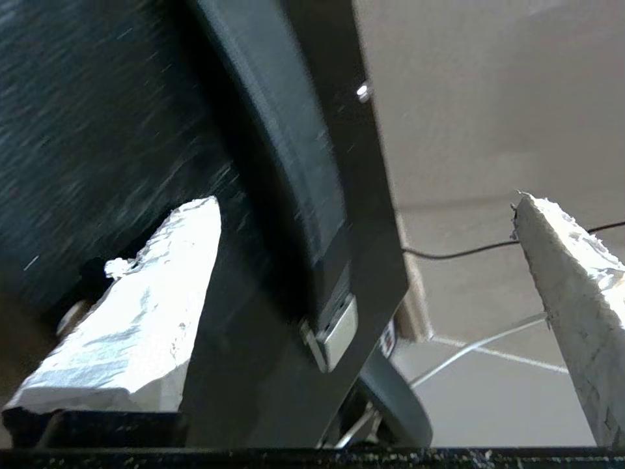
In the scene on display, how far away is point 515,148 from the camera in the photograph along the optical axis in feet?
1.027

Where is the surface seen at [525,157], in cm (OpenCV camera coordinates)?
(16.4, -5.9, 31.4)

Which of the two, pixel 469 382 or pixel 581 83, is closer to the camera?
pixel 581 83

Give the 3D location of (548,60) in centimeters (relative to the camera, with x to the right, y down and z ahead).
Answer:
(15.2, -11.2, 26.0)

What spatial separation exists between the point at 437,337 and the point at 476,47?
0.354 meters

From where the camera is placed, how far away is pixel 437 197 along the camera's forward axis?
38.5 cm

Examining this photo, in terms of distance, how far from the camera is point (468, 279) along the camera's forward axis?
43.4cm

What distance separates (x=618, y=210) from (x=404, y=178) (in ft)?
0.568

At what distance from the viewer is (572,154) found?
293 mm

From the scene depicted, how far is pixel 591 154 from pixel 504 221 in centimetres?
9.5

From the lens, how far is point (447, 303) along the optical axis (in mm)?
476

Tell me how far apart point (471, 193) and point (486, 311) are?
16.0 centimetres

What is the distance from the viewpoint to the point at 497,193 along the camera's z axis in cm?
35.0

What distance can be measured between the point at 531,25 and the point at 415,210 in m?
0.194

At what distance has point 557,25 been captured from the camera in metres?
0.244

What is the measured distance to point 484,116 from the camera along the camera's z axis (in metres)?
0.309

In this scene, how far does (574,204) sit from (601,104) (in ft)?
0.282

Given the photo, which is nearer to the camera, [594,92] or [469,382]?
[594,92]

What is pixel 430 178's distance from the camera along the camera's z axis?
375mm

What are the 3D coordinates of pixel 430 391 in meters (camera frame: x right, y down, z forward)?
(0.135, 0.181, 0.473)
